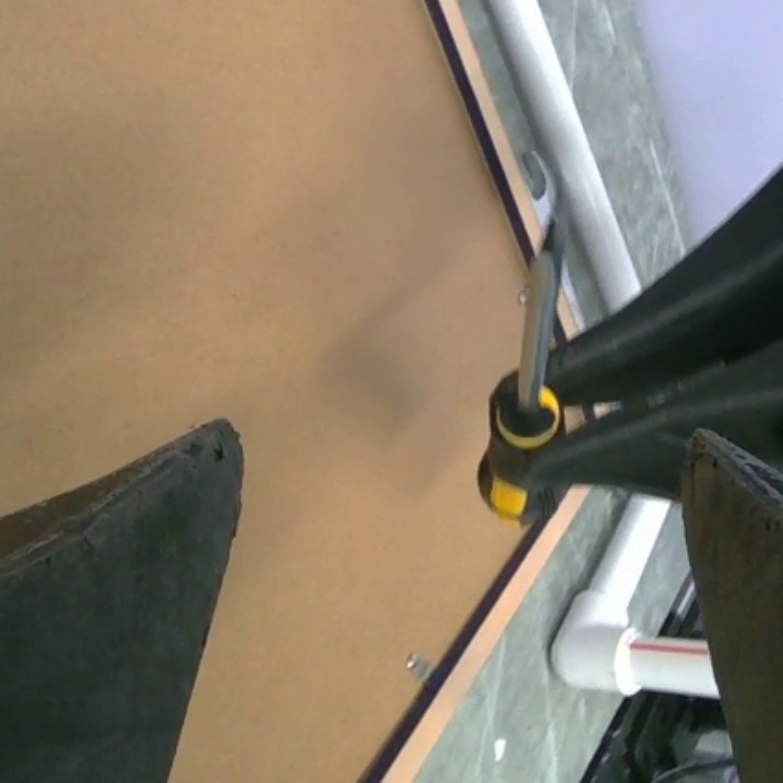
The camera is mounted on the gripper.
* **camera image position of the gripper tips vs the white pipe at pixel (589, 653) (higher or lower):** Higher.
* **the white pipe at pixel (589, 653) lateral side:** Right.
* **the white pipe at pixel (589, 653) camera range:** 42.3 cm.
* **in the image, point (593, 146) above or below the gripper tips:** Above.
